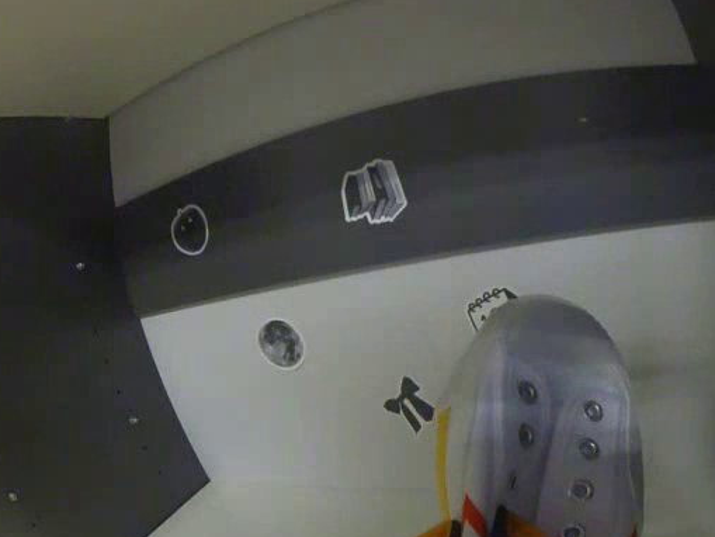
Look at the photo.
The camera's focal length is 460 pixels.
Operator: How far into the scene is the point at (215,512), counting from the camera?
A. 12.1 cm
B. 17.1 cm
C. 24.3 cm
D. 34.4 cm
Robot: D
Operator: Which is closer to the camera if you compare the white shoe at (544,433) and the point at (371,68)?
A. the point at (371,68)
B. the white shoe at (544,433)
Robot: B
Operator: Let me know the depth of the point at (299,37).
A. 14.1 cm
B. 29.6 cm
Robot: B
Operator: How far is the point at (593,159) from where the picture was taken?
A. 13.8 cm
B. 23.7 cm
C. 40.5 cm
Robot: B
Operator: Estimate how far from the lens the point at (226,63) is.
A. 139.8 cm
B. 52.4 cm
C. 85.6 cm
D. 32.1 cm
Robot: D
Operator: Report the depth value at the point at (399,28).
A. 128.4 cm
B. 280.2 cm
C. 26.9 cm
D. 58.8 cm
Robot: C
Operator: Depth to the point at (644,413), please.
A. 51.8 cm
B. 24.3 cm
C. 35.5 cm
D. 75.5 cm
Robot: B
